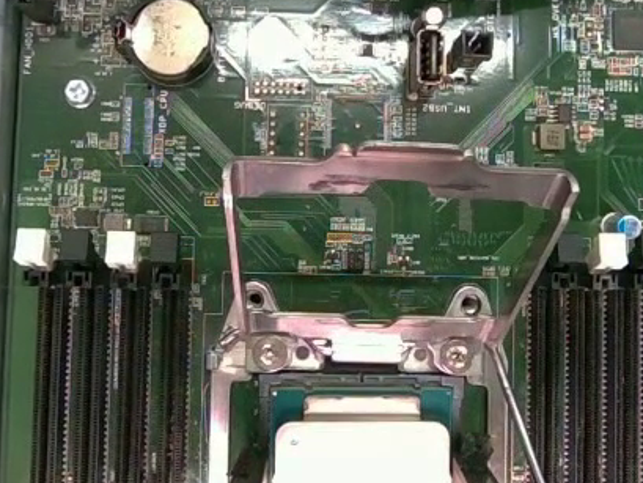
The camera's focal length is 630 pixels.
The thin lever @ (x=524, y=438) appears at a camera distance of 16 centimeters.
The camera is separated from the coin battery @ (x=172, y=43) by 16 centimeters.
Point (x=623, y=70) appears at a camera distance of 17 centimeters.
